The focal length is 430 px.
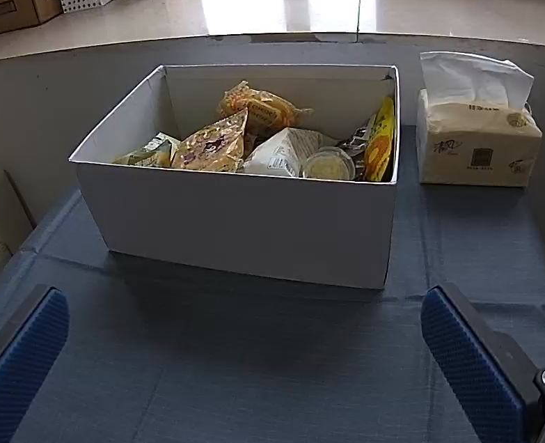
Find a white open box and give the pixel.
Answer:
(241, 221)

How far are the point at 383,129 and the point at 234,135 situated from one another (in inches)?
6.14

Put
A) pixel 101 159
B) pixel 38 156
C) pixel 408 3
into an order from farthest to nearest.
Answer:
1. pixel 38 156
2. pixel 408 3
3. pixel 101 159

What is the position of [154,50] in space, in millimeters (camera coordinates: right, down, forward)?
(-169, -244, 565)

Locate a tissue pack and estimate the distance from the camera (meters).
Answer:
(475, 137), 0.409 meters

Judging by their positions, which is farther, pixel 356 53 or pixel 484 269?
pixel 356 53

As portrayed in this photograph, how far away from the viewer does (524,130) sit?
1.289 feet

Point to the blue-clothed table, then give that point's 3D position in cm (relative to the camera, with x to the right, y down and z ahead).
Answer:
[248,437], at (-1.5, 16.0, 28.8)

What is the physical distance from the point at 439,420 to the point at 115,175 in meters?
0.329

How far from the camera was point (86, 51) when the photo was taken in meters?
0.585

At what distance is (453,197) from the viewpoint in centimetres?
44.5

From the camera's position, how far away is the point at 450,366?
0.324 feet

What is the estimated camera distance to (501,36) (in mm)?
459

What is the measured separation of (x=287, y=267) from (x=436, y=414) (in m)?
0.181

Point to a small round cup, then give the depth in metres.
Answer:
(328, 165), 0.405 metres

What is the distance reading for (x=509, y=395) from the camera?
7.2 cm

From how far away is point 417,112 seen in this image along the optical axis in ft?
1.756

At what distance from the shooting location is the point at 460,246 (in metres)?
0.395

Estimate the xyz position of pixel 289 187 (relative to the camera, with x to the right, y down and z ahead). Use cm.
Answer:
(1.2, -2.5, 31.4)

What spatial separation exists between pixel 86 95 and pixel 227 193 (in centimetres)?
45.5
